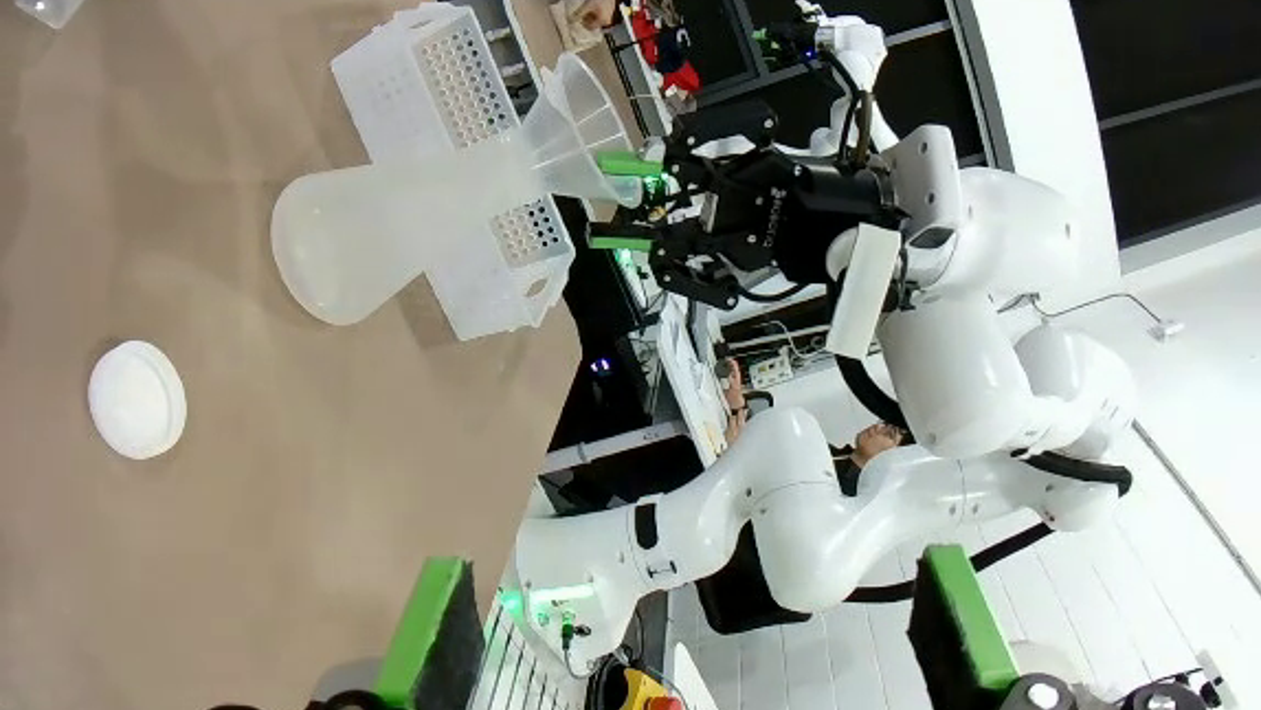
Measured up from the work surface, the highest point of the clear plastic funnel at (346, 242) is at 15.8 cm.
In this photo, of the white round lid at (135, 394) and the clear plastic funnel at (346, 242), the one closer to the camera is the white round lid.
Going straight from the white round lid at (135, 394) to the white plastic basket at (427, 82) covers 36.1 cm.
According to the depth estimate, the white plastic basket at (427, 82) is 57.5 cm from the camera.
